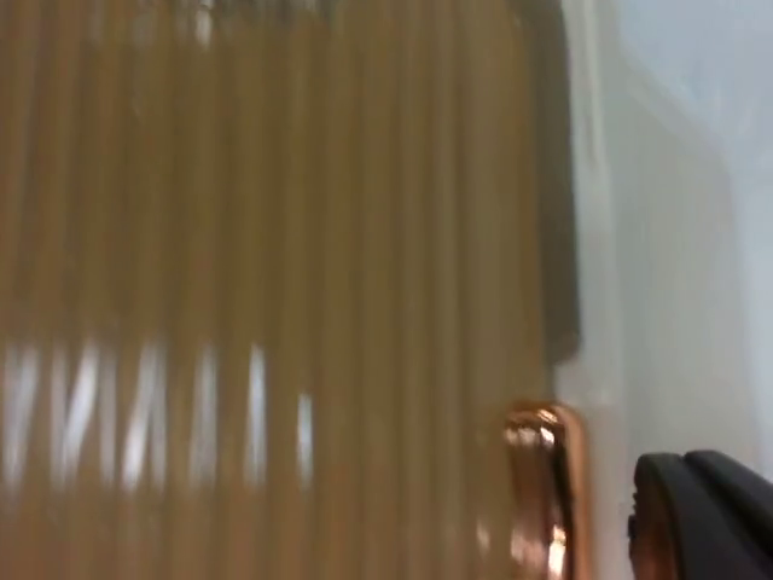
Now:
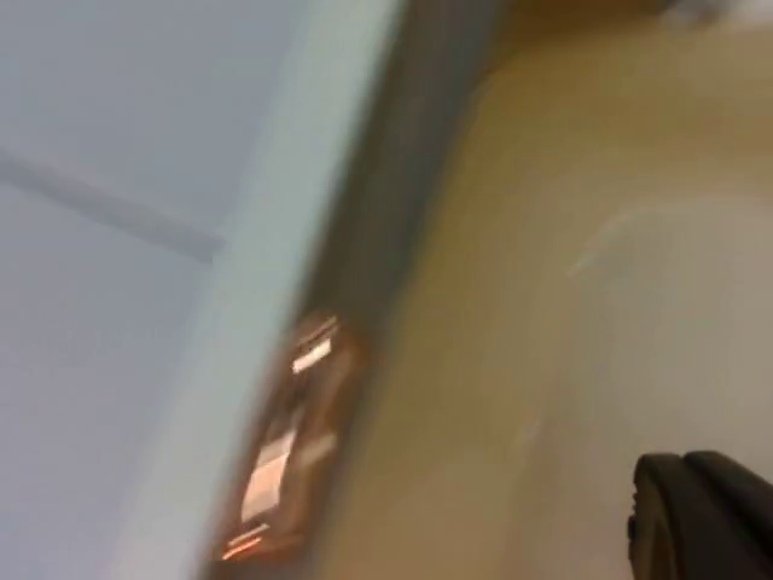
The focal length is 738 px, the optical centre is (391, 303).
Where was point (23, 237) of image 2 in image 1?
out of view
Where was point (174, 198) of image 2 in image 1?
out of view
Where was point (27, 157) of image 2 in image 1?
out of view
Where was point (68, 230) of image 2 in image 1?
out of view
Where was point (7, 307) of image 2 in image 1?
out of view
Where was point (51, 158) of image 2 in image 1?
out of view
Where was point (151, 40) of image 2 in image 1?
out of view
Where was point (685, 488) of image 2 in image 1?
on the gripper
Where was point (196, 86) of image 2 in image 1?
out of view
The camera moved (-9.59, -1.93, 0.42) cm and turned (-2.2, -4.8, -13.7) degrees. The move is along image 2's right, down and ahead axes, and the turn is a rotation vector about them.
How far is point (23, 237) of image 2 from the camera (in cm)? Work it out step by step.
In image 1: out of view, so can't triangulate
Depth by eye ≈ 35.2 cm
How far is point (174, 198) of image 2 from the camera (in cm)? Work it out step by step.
In image 1: out of view, so can't triangulate
Depth by eye ≈ 38.6 cm
